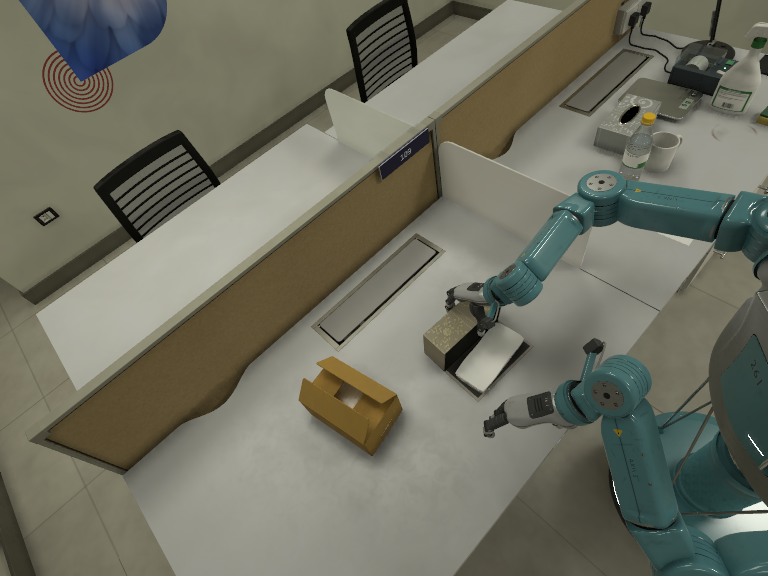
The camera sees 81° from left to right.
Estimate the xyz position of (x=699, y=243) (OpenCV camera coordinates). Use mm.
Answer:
(845, -119, 1201)

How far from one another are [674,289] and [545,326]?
0.339 meters

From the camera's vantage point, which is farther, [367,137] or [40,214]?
[40,214]

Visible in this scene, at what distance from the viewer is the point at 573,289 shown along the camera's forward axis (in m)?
1.189

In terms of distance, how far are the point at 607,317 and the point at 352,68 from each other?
9.519ft

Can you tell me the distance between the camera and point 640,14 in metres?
1.735

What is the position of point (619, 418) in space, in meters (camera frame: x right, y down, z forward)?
(0.307, 0.170, 0.584)

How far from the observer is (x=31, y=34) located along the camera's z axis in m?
2.016

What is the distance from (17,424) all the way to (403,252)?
6.994 feet

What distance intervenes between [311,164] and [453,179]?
0.603 meters

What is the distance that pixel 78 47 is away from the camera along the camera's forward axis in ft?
7.069

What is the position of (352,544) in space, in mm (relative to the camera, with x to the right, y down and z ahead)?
(-66, 535, 935)

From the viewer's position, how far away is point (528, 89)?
1527mm

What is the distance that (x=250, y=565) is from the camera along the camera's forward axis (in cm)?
94.6

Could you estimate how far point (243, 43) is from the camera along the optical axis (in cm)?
268.7

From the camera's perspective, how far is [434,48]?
348.2 centimetres

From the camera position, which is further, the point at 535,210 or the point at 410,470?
the point at 535,210

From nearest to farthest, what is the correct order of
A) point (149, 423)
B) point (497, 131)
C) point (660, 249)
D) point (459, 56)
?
point (149, 423)
point (660, 249)
point (497, 131)
point (459, 56)

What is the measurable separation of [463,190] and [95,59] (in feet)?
6.750

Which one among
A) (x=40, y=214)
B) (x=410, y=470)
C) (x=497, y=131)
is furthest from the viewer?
(x=40, y=214)

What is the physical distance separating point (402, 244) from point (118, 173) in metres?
1.054

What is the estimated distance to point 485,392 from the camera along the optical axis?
3.503ft

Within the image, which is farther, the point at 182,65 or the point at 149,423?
the point at 182,65
